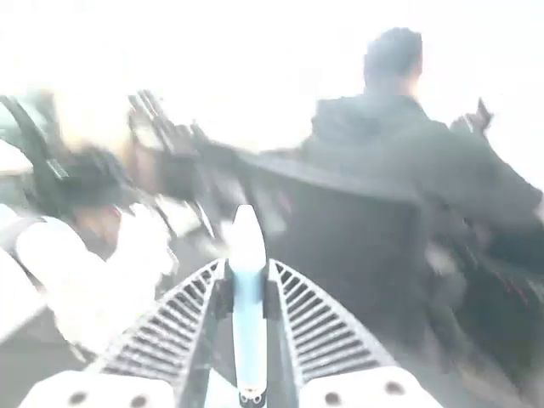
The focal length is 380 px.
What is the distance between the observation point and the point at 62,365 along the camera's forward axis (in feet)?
1.572

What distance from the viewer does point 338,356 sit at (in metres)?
0.086

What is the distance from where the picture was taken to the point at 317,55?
1614 millimetres

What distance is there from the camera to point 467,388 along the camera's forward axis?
49.4 centimetres

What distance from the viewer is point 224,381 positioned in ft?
1.539

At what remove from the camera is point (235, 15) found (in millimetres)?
1787

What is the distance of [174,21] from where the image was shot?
188.3 cm

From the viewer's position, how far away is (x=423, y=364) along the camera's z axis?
1.730ft
